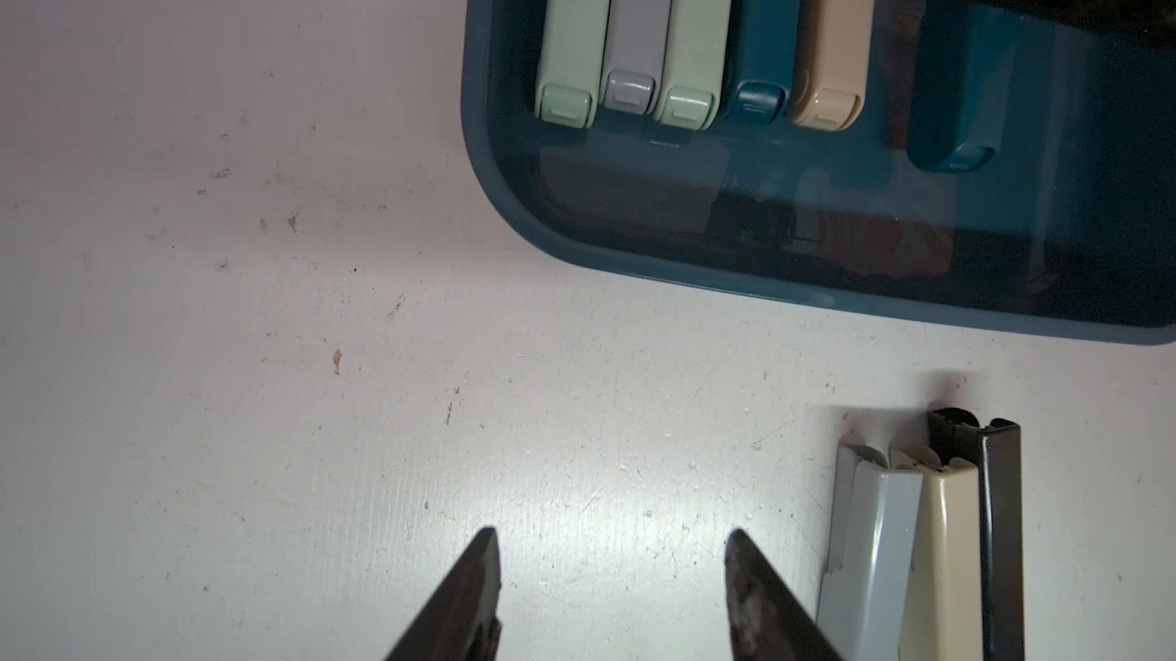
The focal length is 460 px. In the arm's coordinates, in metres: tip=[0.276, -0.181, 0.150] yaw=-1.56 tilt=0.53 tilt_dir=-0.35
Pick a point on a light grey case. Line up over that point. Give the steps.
Light grey case: at (626, 87)
Where the gripper would land: (552, 412)
Offset right in the picture: about 0.032 m
Offset up in the picture: about 0.142 m
Picture right, in the arm's axes = (cos(yaw), sin(yaw)) = (cos(-1.56), sin(-1.56)) = (0.011, -1.000)
Picture up, in the arm's axes = (-sin(yaw), cos(yaw)) = (1.000, 0.011)
Move = offset right * picture right + offset up * picture up = 0.032 * (0.011, -1.000) + 0.142 * (1.000, 0.011) = (0.142, -0.030) m
New position = tip + move = (0.276, -0.181) + (0.142, -0.030) = (0.418, -0.211) m
Length of the move = sqrt(0.142^2 + (-0.030)^2) = 0.145 m
Already lined up (within 0.02 m)? 0.145 >= 0.02, so no
